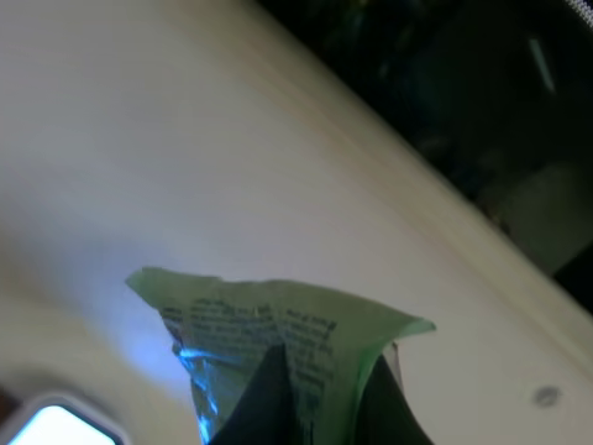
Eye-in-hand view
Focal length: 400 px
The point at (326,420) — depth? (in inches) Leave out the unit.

2.5

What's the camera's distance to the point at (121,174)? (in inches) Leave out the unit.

12.0

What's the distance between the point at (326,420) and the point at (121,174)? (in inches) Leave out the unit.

11.2

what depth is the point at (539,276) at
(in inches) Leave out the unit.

12.2

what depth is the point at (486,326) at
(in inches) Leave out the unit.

11.6

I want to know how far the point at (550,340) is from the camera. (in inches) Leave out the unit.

12.7

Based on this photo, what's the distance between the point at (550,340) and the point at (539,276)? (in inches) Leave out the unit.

2.3

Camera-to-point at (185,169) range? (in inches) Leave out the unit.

11.6

